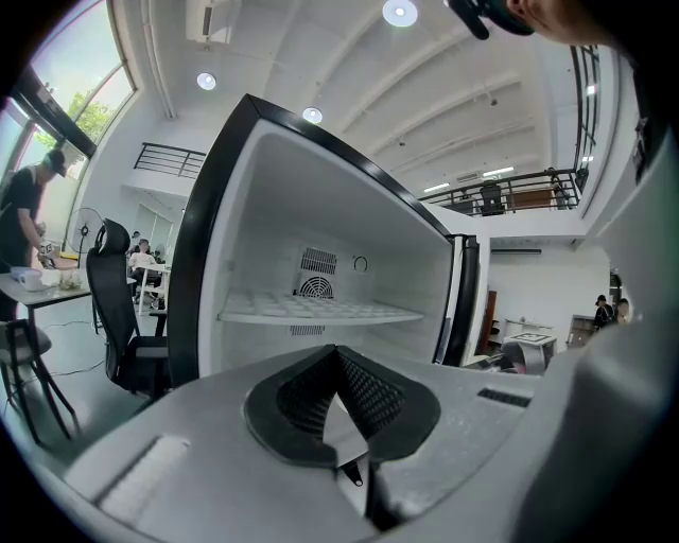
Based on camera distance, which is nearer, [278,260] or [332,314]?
[332,314]

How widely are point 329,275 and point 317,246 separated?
0.072 metres

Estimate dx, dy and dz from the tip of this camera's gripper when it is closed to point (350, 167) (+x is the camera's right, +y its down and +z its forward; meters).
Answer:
(0.003, -0.152, 0.028)

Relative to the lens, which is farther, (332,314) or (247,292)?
(247,292)

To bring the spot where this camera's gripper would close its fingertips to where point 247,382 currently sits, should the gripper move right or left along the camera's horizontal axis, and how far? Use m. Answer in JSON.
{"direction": "left", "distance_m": 0.051}

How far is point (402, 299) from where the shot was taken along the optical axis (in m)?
0.367

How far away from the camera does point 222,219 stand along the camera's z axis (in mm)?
85

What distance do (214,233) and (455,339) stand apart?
39.2 centimetres

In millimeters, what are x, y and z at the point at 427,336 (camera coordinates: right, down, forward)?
(185, 142, 300)

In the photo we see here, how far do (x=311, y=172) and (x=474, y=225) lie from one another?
2.475 metres

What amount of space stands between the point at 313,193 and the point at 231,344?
300 millimetres

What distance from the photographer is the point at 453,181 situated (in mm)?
2994

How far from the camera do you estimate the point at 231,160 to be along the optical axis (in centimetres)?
8.3

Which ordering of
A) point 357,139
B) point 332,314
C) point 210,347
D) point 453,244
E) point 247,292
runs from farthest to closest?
point 357,139
point 453,244
point 247,292
point 332,314
point 210,347

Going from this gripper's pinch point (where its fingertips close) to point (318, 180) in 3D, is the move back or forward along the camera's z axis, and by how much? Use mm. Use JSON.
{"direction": "forward", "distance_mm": 50}

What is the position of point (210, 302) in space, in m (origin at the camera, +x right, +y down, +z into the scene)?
(-0.081, 0.021, 0.083)

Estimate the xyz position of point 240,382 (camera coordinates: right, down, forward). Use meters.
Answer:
(-0.046, 0.053, 0.059)

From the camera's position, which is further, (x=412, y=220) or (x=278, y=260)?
(x=278, y=260)

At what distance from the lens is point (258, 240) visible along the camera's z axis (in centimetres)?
27.6

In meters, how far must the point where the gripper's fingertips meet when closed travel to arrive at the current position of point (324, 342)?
0.303

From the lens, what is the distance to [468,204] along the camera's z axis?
2.679m

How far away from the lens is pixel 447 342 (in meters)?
0.272

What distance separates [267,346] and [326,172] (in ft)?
1.076

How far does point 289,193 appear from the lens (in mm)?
190

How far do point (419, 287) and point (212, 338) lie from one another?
1.196ft

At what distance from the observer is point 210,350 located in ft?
0.273

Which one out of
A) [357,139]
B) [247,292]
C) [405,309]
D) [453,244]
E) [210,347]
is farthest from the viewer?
[357,139]
